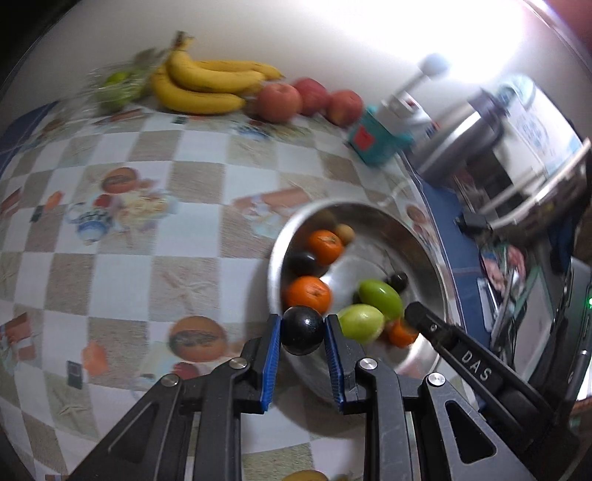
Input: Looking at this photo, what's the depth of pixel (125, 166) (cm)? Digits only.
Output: 19.7
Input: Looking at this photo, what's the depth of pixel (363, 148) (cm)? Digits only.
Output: 34.5
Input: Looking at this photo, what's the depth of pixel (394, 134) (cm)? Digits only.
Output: 28.0
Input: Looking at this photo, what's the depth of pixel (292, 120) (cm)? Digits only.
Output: 33.9
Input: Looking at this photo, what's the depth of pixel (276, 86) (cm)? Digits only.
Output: 27.7
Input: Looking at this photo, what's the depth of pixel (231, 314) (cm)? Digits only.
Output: 19.1
